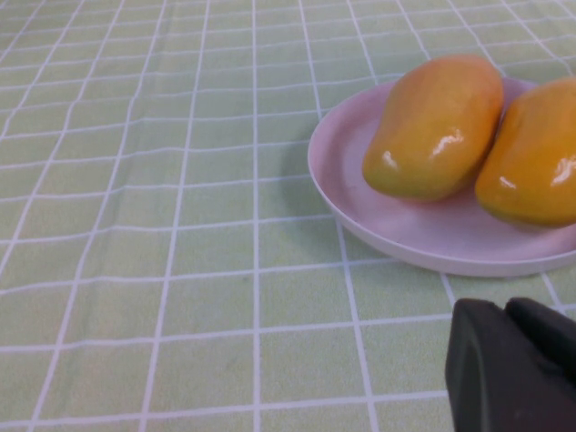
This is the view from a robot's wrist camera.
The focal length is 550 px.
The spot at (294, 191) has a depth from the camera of 337 mm.
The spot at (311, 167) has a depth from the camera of 318 mm.
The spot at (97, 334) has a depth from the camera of 265 mm.
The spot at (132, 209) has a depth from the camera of 335 mm.
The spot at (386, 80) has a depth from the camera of 434 mm.
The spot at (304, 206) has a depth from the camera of 325 mm.
